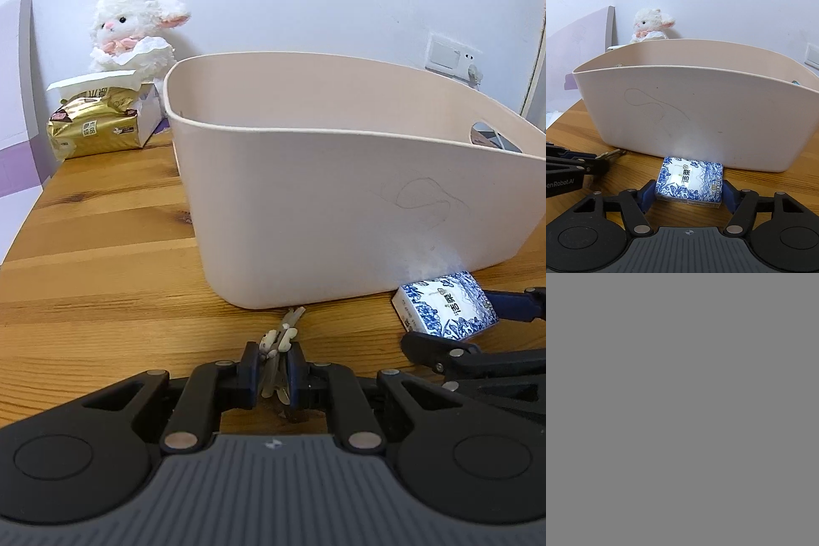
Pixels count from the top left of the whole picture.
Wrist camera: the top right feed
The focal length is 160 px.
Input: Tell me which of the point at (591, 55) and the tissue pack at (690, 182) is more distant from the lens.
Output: My answer is the point at (591, 55).
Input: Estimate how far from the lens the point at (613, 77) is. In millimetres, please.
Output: The camera is 113 mm from the point at (613, 77).
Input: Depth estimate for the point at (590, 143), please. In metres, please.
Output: Roughly 0.219 m from the viewpoint.
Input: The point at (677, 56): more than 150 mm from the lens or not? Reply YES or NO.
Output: YES.
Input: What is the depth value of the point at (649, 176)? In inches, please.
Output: Close to 6.8 in.
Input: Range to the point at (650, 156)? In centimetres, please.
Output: Maybe 19.6 cm.
